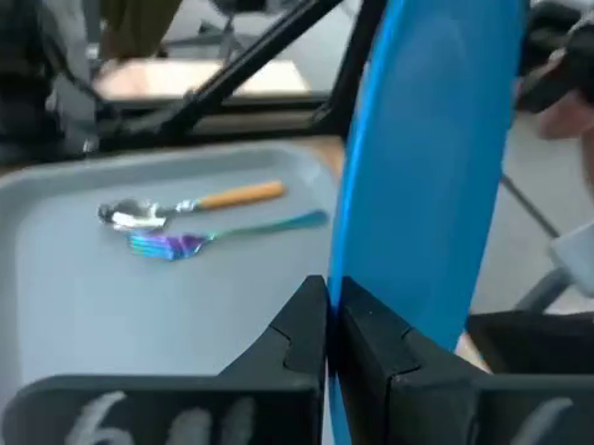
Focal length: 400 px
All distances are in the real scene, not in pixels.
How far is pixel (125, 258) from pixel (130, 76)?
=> 28.1 cm
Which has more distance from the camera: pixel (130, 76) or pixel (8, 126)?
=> pixel (130, 76)
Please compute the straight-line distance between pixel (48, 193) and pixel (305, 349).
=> 39.1 cm
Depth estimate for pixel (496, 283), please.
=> 148.4 cm
